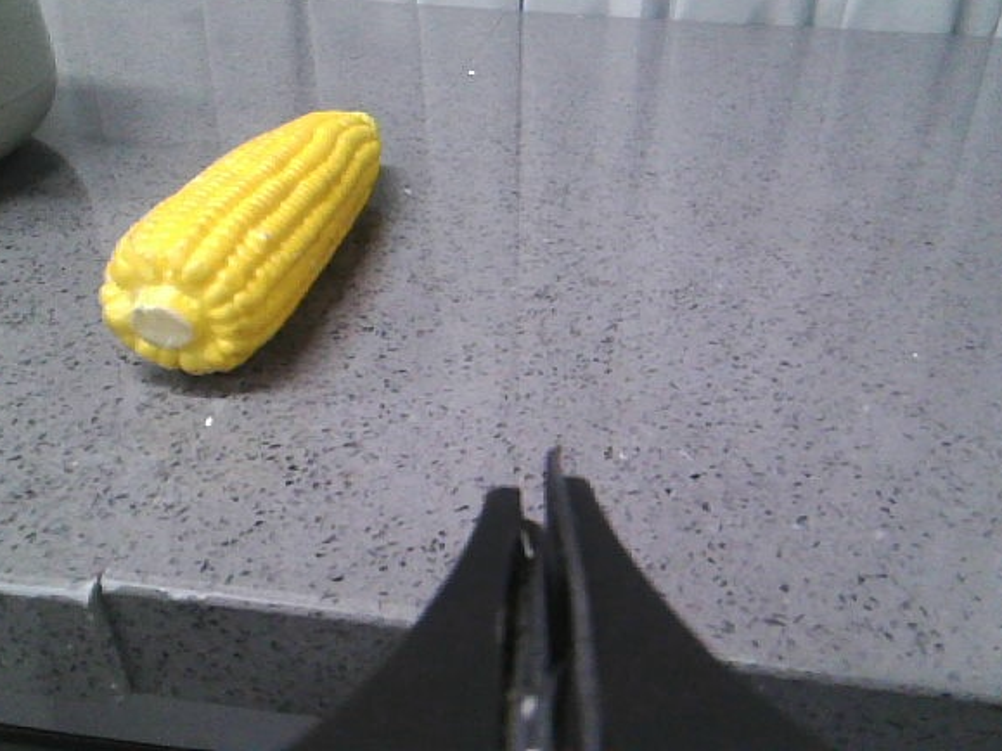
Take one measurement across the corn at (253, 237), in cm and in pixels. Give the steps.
Physical size ≈ 5.1 cm
Endpoints: (195, 179), (309, 293)
Size in pixels = √((309 − 195)² + (293 − 179)²) = 161 px
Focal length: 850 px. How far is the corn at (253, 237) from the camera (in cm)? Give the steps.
Depth = focal length × physical size ÷ size in pixels = 850 × 5.1 ÷ 161 = 26.9 cm
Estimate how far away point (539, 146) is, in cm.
44.6
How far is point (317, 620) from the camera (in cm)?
18.7
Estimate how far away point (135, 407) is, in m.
0.25
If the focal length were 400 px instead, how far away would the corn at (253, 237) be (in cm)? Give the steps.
Depth = focal length × physical size ÷ size in pixels = 400 × 5.1 ÷ 161 = 12.7 cm
